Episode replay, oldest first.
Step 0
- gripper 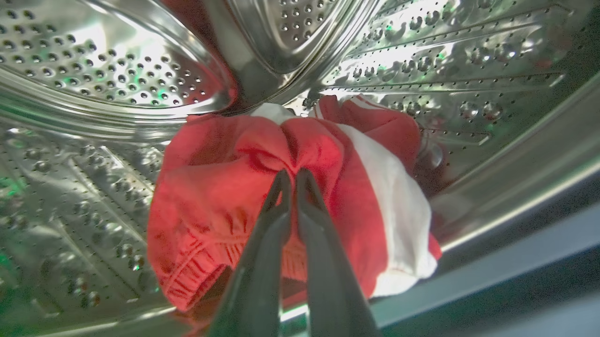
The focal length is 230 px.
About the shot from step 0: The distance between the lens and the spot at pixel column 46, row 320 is 0.109 m.
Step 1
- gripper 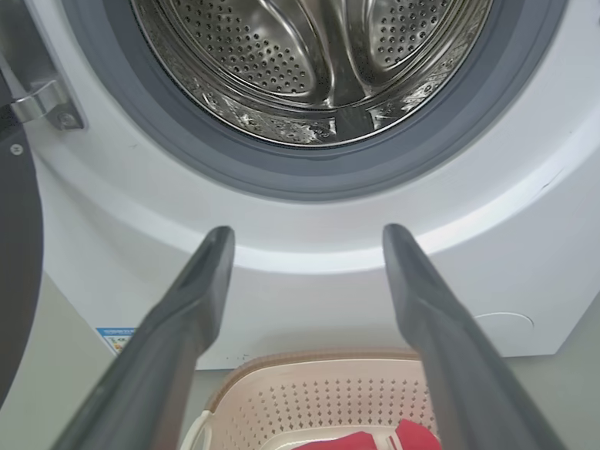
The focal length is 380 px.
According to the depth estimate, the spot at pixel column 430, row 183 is 0.347 m from the camera.
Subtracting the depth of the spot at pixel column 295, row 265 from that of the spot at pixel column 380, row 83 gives 0.268 m.
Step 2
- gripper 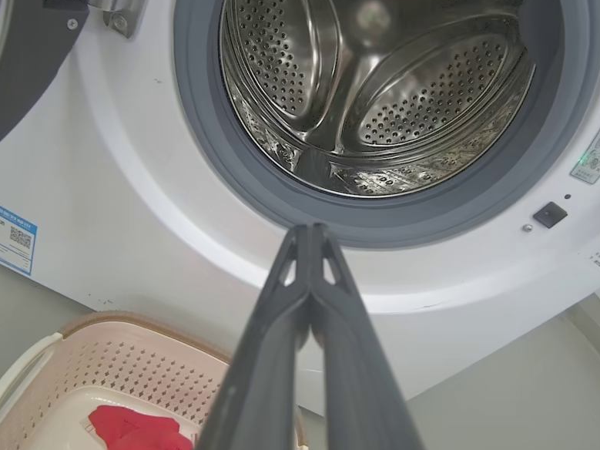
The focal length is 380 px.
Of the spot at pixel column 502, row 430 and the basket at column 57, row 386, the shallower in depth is the basket at column 57, row 386.
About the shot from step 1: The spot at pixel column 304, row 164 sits 0.369 m from the camera.
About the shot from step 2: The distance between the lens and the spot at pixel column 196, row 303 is 0.488 m.
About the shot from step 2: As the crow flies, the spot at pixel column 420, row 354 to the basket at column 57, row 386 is 0.431 m.
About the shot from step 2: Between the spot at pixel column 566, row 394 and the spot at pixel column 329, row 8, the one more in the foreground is the spot at pixel column 329, row 8.
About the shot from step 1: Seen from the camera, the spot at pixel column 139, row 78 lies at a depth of 0.297 m.
